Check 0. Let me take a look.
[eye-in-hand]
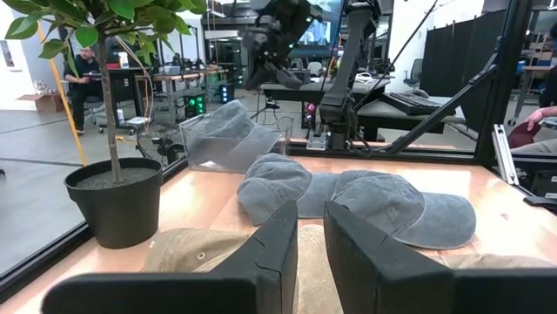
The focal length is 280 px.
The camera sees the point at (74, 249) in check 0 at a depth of 38 cm.
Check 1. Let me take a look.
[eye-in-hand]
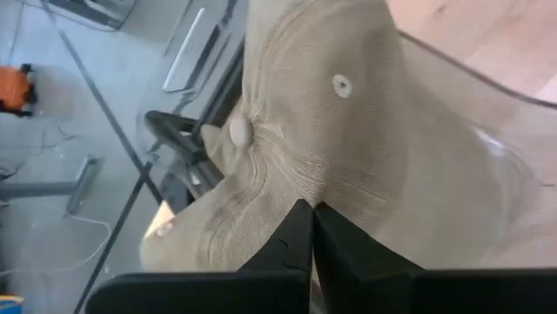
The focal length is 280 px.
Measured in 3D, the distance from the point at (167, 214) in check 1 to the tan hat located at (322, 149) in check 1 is 28 cm.
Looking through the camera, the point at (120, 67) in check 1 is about 194 cm away.
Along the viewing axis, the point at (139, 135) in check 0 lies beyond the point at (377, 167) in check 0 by 254 cm.
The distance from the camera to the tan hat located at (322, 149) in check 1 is 11 cm.
